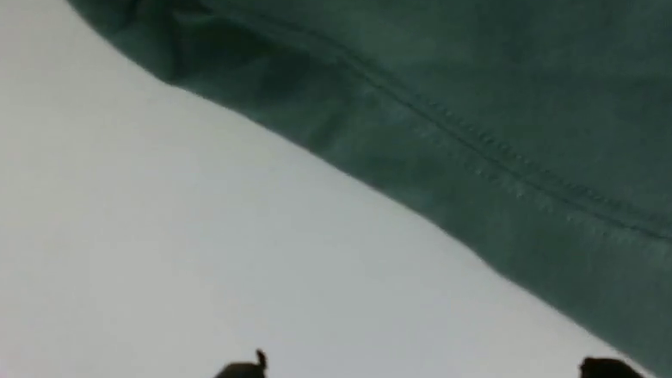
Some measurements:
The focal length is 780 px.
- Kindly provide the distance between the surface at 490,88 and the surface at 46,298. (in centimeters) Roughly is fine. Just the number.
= 12
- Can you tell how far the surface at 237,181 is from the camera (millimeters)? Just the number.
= 190
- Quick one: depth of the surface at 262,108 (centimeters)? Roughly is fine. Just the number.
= 18
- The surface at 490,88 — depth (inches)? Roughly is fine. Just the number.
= 7
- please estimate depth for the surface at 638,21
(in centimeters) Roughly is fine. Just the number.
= 16
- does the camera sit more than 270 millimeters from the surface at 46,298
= no
